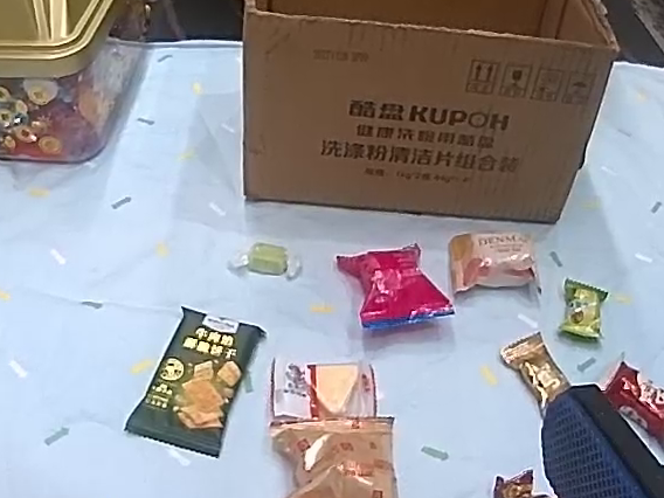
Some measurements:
If the arm reached for the image centre instead of the gold-lidded candy jar, which way would it need to shift to reach the gold-lidded candy jar, right or left? Answer: left
To close the gap between the green packet near 194,385 and the gold-lidded candy jar by moving only the green packet near 194,385, which way should the arm slide it in the image, left or right? Answer: left
Does the green packet near 194,385 need a smaller clear spot on the shelf than the cardboard box near 408,74 before the robot sets it down? Answer: yes
If a loop walks image rows from top to bottom, which of the gold-lidded candy jar or the green packet near 194,385 does it hit first? Answer: the gold-lidded candy jar
If this photo were flipped upside down, would the green packet near 194,385 appear above the gold-lidded candy jar? Answer: yes
